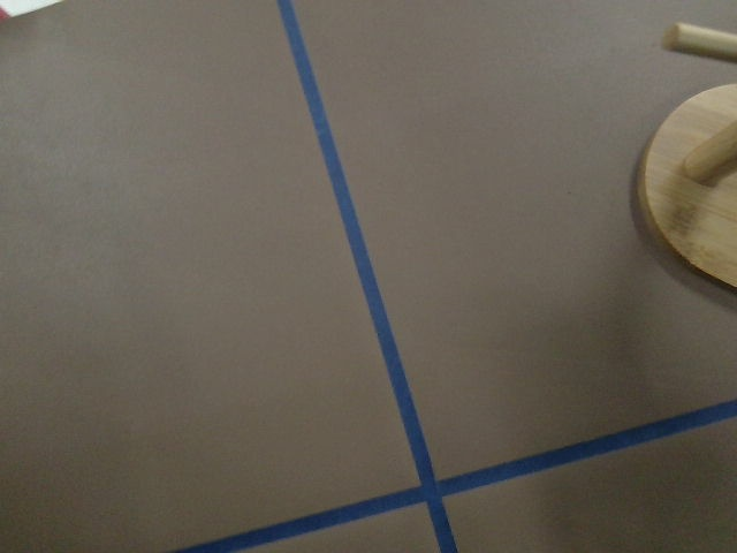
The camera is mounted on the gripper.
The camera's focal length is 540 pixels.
<question>depth from camera for point <562, 151>
Answer in centimeters. No need to be exact.</question>
<answer>34 cm</answer>
<question>Find the depth of point <260, 309>. Answer in centimeters. No need to be exact.</question>
<answer>34 cm</answer>
<question>What's the camera's distance to point <396, 483>, in centimeters? No need to be exact.</question>
<answer>33 cm</answer>
<question>Say the depth of point <70, 278>. Answer in centimeters. No need to be exact.</question>
<answer>35 cm</answer>
